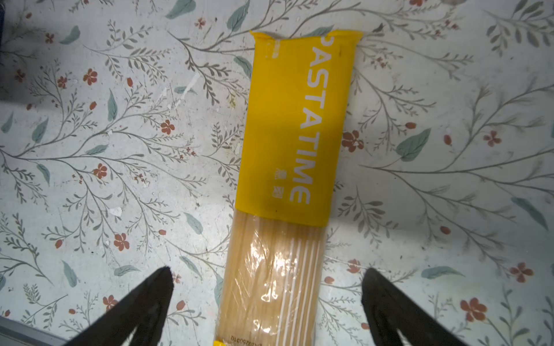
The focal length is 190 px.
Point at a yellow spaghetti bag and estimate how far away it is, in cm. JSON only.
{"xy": [303, 69], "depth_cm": 15.7}
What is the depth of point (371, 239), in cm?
17.2
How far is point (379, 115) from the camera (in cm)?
17.2
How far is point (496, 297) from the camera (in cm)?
15.9
